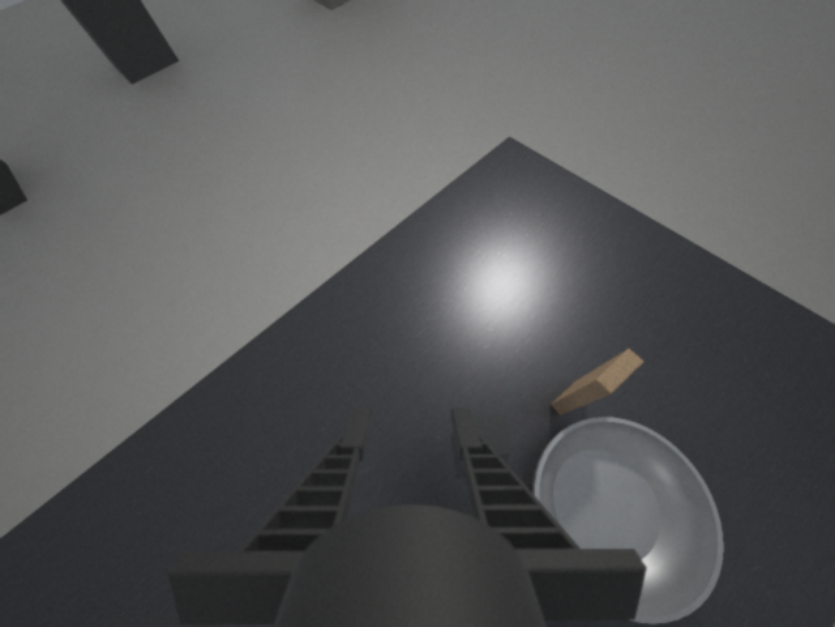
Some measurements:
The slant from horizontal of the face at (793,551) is 0 deg.
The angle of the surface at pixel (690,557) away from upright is 32 deg.
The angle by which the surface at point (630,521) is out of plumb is 90 deg.
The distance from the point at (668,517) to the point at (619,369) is 147 millimeters.
